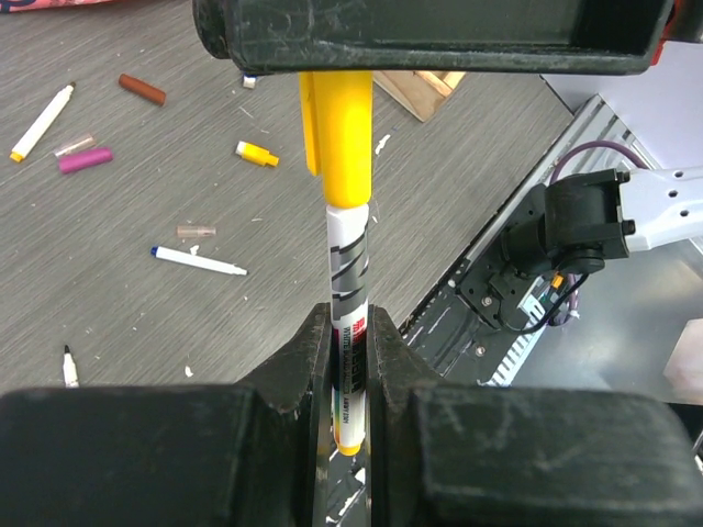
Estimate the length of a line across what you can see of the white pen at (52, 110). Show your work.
Real span ≈ 8.6 cm
Opposite edges: (14, 159), (75, 83)
Span in the image = sqrt((75 - 14)^2 + (159 - 83)^2) = 97 px
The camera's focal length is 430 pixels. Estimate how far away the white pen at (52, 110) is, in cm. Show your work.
Depth = focal length * real span / span in the image = 430 * 8.6 / 97 = 38.1 cm
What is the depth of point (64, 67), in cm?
38.3
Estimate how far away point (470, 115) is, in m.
0.541
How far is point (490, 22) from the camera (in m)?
0.080
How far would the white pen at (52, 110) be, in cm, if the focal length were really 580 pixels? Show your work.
Depth = focal length * real span / span in the image = 580 * 8.6 / 97 = 51.4 cm
